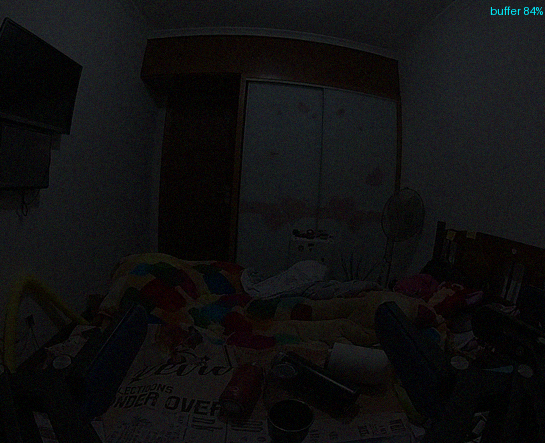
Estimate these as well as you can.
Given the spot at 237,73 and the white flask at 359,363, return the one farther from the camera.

spot at 237,73

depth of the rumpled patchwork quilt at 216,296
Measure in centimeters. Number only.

116.5

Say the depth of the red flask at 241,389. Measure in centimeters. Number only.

43.3

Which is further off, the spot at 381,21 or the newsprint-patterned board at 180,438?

spot at 381,21

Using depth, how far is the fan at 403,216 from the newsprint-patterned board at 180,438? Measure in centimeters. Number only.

201.2

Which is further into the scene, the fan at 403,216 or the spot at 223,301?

fan at 403,216

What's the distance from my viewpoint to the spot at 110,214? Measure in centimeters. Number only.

197.8

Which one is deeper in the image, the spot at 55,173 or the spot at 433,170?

spot at 433,170

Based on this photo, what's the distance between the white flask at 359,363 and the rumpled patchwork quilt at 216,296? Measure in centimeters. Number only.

78.7

